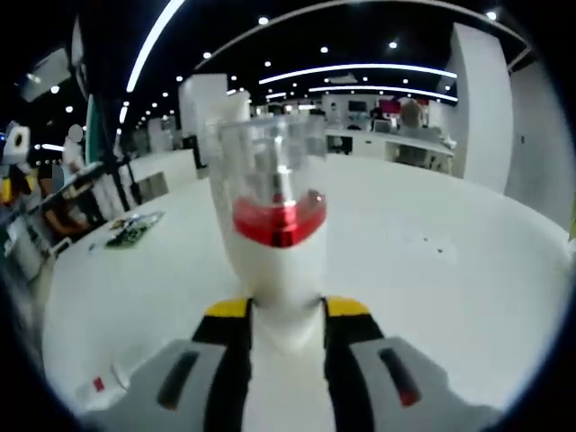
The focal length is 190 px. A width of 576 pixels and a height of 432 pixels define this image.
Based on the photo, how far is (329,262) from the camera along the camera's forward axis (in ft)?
0.74

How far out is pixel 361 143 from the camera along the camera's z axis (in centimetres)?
192.7

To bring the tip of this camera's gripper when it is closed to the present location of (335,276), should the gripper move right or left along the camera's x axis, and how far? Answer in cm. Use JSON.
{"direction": "right", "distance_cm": 4.2}

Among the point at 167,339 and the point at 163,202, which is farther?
the point at 163,202

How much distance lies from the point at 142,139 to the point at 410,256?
19.607ft

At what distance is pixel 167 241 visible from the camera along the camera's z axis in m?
0.28

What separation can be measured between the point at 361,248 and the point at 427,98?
639.9 centimetres

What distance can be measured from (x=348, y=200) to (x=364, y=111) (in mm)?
5650

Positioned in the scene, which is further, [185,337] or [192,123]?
[192,123]

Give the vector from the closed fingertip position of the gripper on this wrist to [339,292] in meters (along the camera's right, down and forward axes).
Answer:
(0.043, 0.027, 0.053)

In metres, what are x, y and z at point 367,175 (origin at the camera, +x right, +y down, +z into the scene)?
(0.244, -0.122, 0.534)

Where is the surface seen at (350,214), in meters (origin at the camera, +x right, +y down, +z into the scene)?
(0.112, 0.000, 0.327)

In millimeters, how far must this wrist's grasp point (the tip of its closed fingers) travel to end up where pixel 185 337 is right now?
127

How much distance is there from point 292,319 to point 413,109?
379.4cm

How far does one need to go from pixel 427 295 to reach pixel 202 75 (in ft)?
17.17

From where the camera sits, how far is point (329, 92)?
4800mm

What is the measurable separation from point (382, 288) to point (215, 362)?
185 mm

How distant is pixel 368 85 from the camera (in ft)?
14.19

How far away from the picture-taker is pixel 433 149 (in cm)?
148.5

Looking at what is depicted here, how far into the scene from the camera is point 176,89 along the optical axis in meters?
3.74

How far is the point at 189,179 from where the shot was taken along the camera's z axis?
6.103 feet

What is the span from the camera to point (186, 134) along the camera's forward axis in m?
4.01

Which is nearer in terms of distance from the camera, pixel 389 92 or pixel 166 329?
pixel 166 329

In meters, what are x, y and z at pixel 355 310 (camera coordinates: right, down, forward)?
(0.035, 0.050, 0.085)

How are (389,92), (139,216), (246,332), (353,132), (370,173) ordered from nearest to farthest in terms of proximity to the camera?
(246,332) → (139,216) → (370,173) → (353,132) → (389,92)

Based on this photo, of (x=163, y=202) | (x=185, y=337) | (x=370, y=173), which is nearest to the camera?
(x=185, y=337)

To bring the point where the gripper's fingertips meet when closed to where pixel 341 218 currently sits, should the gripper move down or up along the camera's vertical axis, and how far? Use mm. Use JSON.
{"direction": "up", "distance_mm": 49}
